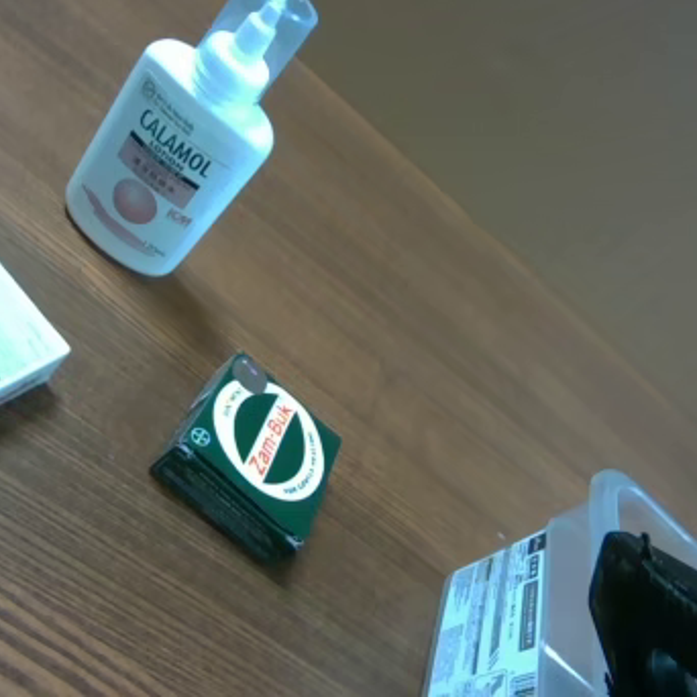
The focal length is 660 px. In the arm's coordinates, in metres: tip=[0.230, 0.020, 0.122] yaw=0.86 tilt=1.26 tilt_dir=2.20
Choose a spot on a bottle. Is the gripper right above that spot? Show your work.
Bottle: pixel (180, 147)
Going straight down, the gripper lands: below the image
Offset right in the image ≈ -0.001 m
Offset up in the image ≈ 0.188 m
Image right, in the arm's axes = (cos(yaw), sin(yaw)) = (cos(0.86), sin(0.86)) = (0.652, 0.758)
Image up, in the arm's axes = (-sin(yaw), cos(yaw)) = (-0.758, 0.652)
Move = offset right × image right + offset up × image up = -0.001 × (0.652, 0.758) + 0.188 × (-0.758, 0.652) = (-0.143, 0.122) m
New position = tip + move = (0.230, 0.020) + (-0.143, 0.122) = (0.087, 0.142) m
Distance to move = √((-0.143)² + 0.122²) = 0.188 m
Lined up (within 0.02 m)? 0.188 ≥ 0.02, so no
